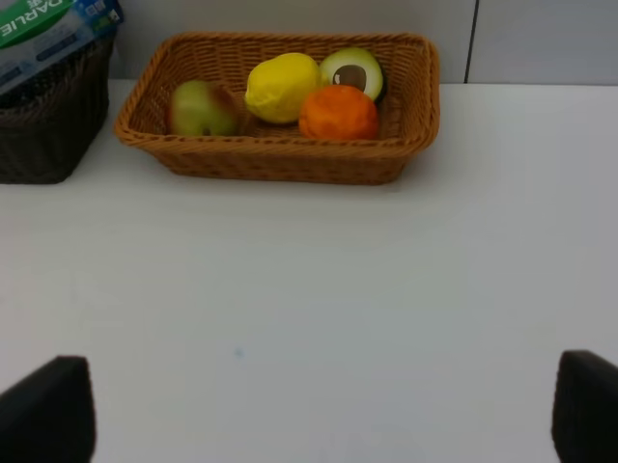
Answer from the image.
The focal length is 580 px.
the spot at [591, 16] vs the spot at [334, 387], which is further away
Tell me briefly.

The more distant is the spot at [591, 16].

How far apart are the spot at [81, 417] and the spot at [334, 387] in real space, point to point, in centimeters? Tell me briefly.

Close to 31.3 cm.

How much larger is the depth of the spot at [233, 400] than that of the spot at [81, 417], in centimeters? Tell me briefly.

Around 29.7 cm, I think.

